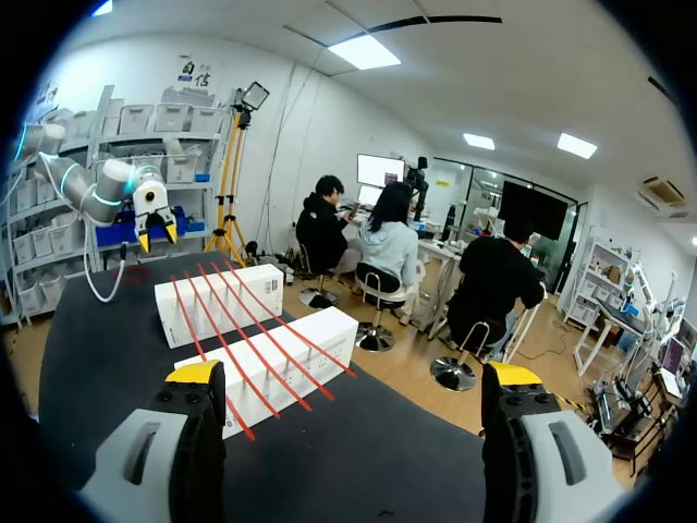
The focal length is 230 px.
Prompt: camera to the surface at x=493, y=218 longer than camera to the tape seen at x=254, y=341? Write 1 for yes and 0 for no.
Response: 1

Prompt: Which has the larger depth value, the surface at x=503, y=250 or the surface at x=536, y=347? Tell me briefly.
Response: The surface at x=536, y=347, it's more distant.

Prompt: For the surface at x=183, y=288 and the surface at x=388, y=363, which is farther from the camera? Tell me briefly.
Response: The surface at x=388, y=363 lies farther out.

Prompt: Compare the depth of the surface at x=215, y=234 and the surface at x=387, y=215; which is closer to the camera? Tell me briefly.
Response: The surface at x=387, y=215 is closest.

